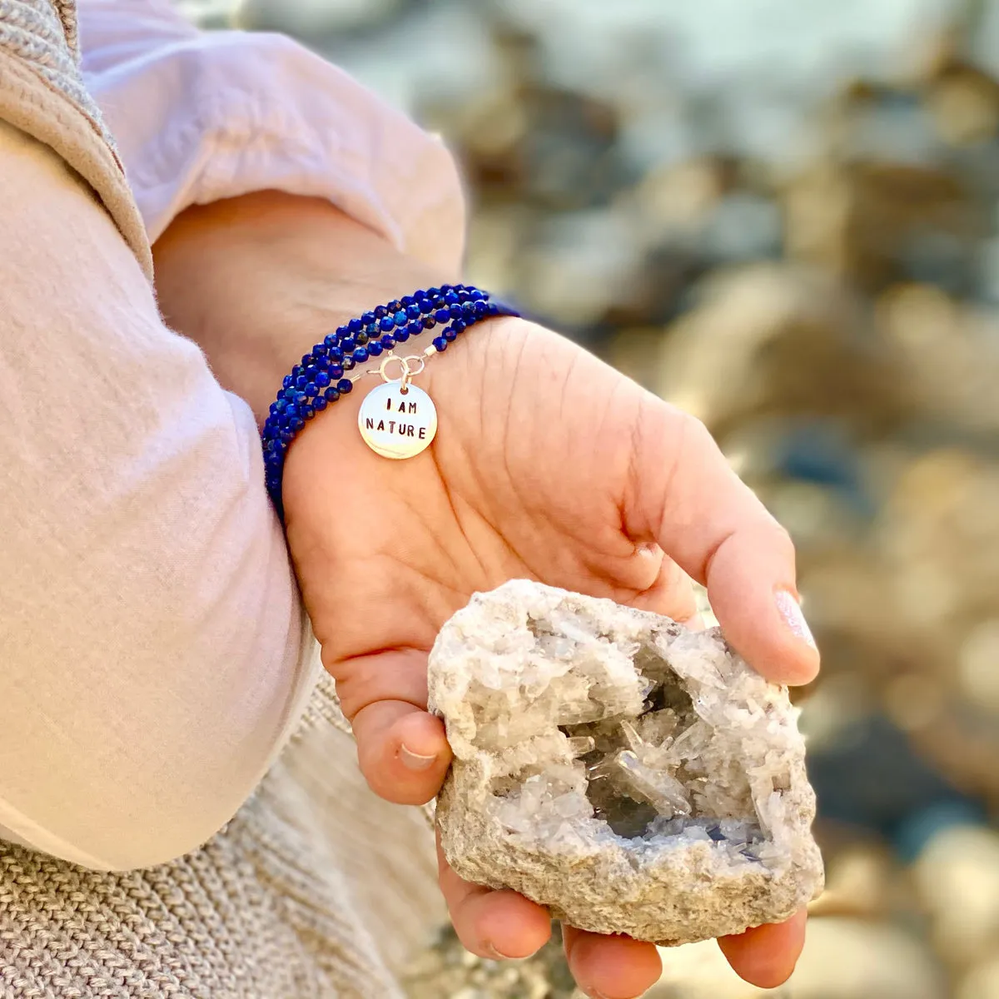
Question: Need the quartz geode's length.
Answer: 3.1 inches

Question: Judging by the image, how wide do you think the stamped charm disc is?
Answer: 0.6 inches

